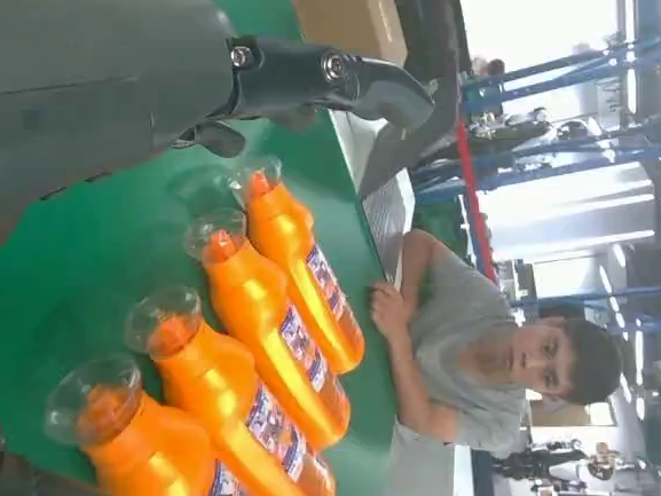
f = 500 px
Give me the range from the camera to point <466, 359>. Report lengths in inches. -> around 40.6 inches
Give me the range from the camera to point <529, 368>. Report lengths in inches. -> around 36.7 inches
Give me the range from the camera to point <585, 367>. Report lengths in inches. -> around 34.9 inches
